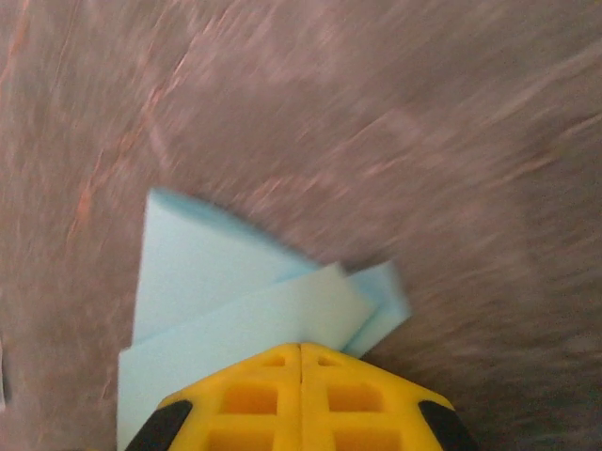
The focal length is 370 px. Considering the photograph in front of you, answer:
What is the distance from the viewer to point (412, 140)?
0.07 m

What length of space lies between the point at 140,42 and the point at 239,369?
11.1cm

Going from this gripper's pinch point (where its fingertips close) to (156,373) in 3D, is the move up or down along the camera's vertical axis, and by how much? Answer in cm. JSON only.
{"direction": "down", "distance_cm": 1.8}

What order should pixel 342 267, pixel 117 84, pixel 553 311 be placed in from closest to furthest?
pixel 553 311 → pixel 342 267 → pixel 117 84

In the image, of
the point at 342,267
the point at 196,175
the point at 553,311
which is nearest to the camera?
the point at 553,311

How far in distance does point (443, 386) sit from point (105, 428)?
163 mm

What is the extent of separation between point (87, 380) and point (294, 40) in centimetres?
17.8

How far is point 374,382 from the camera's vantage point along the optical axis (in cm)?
7.0

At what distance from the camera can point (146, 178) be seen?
12.9 cm

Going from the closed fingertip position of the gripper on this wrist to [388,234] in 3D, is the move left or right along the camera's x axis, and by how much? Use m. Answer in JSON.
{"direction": "right", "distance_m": 0.017}

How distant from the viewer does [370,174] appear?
0.262 feet

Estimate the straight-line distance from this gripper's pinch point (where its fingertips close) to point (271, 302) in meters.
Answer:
0.02

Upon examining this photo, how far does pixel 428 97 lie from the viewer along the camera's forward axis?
0.234 ft

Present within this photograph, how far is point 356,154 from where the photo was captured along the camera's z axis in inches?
3.20

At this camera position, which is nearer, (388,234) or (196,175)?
(388,234)

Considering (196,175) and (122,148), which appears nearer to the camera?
(196,175)

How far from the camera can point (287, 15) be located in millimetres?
88

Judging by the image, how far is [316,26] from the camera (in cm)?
8.4

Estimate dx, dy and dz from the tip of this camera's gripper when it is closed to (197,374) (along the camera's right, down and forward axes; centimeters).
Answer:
(-3.4, 1.3, 2.2)

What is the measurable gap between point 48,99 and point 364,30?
0.16m

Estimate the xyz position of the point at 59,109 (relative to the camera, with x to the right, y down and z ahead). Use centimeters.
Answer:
(-11.0, -5.1, 16.3)

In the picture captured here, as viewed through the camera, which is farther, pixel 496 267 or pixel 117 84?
pixel 117 84

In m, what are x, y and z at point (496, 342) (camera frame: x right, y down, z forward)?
(0.036, 0.023, 0.068)

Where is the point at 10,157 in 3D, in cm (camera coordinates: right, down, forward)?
(-16.4, -3.6, 20.4)

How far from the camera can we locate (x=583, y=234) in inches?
2.33

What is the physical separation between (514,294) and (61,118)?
0.19 meters

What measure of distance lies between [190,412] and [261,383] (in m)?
0.01
